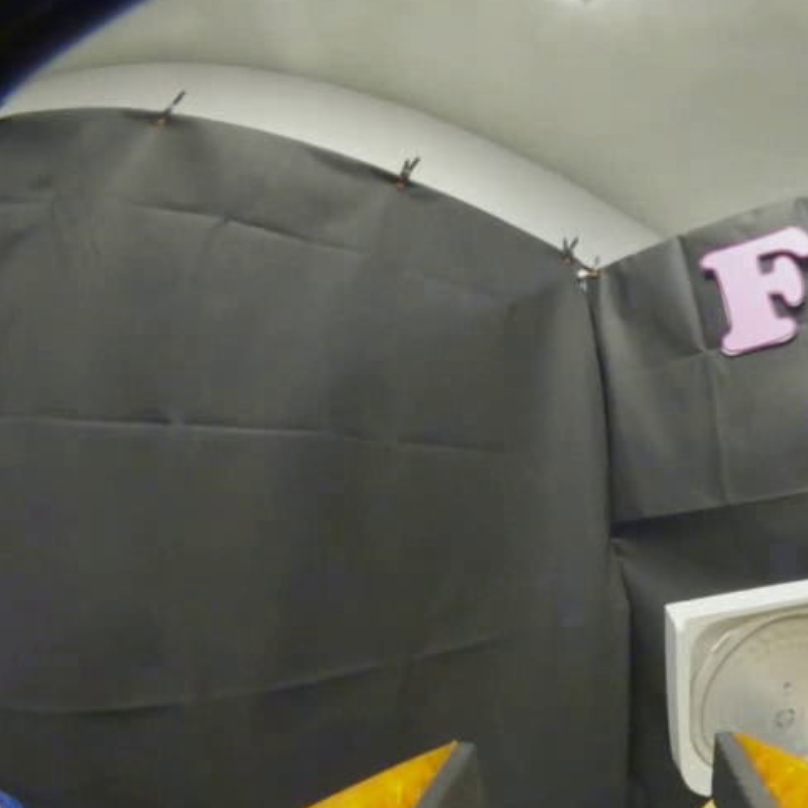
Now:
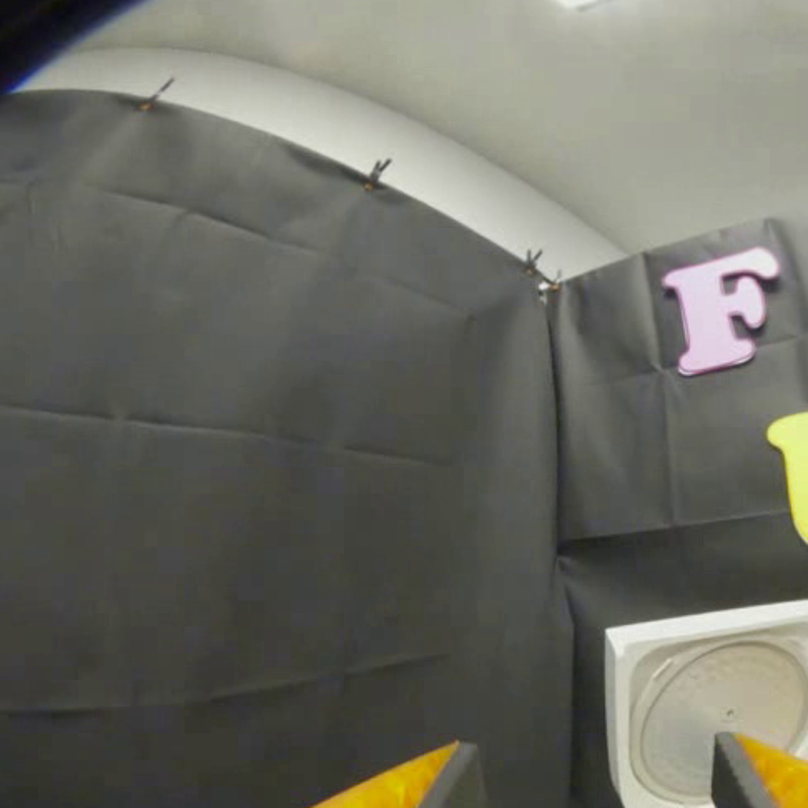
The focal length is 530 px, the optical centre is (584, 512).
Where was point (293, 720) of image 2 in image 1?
[358, 707]
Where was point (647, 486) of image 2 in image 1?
[698, 467]
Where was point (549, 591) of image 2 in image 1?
[605, 571]
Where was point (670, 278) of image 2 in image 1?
[708, 260]
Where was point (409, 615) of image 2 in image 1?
[470, 601]
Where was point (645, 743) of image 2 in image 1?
[705, 717]
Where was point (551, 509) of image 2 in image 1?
[603, 492]
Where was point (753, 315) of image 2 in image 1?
[793, 293]
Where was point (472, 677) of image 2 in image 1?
[533, 660]
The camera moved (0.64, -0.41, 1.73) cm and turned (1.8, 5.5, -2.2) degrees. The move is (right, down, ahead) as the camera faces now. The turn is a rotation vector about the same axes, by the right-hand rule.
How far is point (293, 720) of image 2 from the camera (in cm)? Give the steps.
Same point in image 1: (358, 707)
Lens distortion: too large to triangulate
Depth by eye ≈ 64.3 cm
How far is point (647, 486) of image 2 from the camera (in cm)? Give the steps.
Same point in image 1: (698, 467)
Lens distortion: small
Corrected for the turn = (698, 467) rotated by (-1.8, -5.5, 2.2) degrees = (647, 488)
Disparity in y = 488 − 486 = 2 px, too small to triangulate
Depth by eye ≈ 117.4 cm
